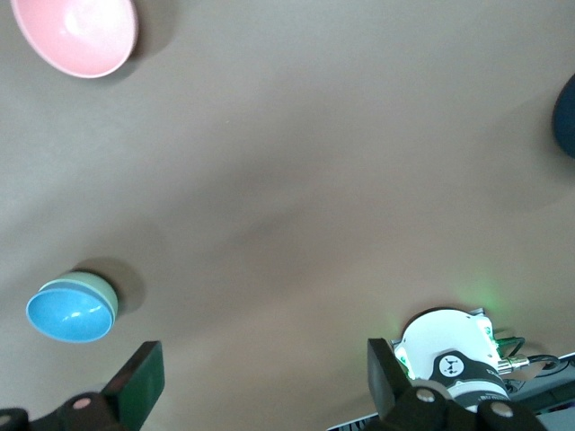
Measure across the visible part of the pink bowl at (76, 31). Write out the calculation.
True span: about 13.0 cm
Edge pixels: (26, 39), (137, 39)
Apparent span = 137 - 26 = 111 px
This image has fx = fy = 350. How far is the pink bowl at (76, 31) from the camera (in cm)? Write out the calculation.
Depth = focal length * true span / apparent span = 350 * 13.0 / 111 = 41.0 cm
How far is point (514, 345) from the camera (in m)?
0.666
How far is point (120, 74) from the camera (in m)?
0.472
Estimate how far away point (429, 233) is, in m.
0.570
